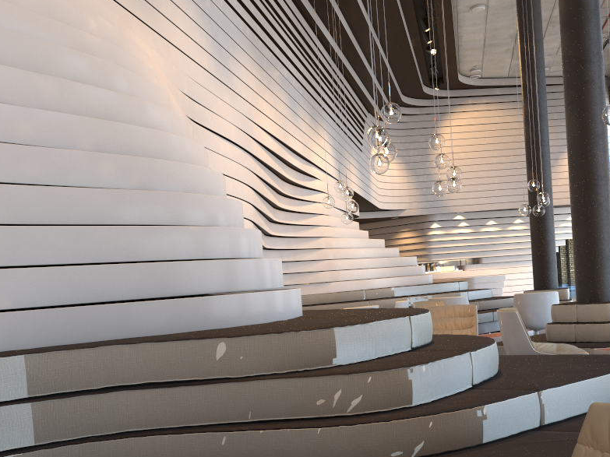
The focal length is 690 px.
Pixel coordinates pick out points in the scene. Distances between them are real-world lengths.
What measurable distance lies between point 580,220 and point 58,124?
196 inches

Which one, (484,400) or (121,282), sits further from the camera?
(121,282)

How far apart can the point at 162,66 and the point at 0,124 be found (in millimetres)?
2421

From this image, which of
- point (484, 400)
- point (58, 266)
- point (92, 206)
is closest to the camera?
point (484, 400)

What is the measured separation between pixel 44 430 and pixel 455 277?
1792 cm

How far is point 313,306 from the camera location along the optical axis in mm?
10727

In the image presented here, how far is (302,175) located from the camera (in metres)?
10.2

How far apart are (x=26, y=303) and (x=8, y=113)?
0.84 m

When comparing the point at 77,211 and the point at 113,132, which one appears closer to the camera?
the point at 77,211

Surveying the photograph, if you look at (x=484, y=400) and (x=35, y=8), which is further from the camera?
(x=35, y=8)

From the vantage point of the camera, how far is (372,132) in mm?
5459

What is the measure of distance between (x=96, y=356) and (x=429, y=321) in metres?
1.68

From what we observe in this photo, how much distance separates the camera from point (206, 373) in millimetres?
2784

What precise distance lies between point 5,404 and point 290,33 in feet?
27.7

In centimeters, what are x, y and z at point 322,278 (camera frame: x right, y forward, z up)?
(29, 1094, -80)

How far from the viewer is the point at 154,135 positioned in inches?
148

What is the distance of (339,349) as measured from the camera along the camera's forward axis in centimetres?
291

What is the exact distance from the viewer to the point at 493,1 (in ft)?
44.1

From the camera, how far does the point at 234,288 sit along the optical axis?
360 centimetres

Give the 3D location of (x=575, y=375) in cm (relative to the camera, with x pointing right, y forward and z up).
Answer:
(133, 327, -72)

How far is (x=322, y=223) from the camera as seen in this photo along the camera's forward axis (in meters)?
11.0

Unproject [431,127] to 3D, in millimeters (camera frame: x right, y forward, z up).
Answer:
(3456, 18948, 2726)

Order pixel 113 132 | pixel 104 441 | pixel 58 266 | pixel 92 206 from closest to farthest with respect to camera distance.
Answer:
pixel 104 441
pixel 58 266
pixel 92 206
pixel 113 132
